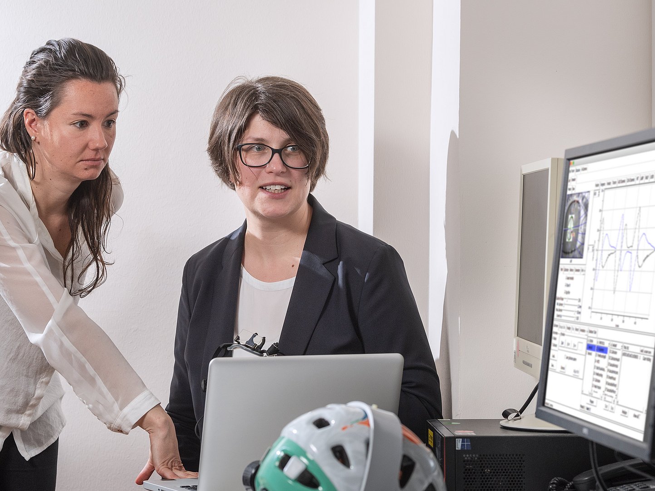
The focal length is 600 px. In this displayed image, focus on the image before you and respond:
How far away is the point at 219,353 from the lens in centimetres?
147

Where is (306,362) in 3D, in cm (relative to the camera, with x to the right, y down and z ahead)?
(-4, 20, 101)

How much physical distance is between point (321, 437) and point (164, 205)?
1654 mm

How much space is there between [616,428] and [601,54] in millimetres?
1395

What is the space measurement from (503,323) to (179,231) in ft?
3.85

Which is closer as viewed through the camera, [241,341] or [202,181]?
[241,341]

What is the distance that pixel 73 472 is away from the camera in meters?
2.16

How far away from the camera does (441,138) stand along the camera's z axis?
6.36ft

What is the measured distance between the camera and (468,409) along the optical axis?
1757mm

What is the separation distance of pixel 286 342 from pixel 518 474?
2.16 ft

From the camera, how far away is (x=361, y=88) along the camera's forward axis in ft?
7.37

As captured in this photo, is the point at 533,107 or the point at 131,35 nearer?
the point at 533,107

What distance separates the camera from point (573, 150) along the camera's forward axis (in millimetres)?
840

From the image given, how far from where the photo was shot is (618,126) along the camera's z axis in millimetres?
1802

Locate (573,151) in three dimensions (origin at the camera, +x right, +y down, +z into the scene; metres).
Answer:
(0.34, -0.13, 0.84)

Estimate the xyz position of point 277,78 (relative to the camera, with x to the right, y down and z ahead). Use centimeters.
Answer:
(-14, -47, 170)

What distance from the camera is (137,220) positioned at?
2.20 meters

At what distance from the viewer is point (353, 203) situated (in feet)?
7.43

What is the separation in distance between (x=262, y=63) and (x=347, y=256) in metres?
0.99

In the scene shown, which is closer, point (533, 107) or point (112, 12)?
point (533, 107)

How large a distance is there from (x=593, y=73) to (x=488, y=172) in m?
0.44
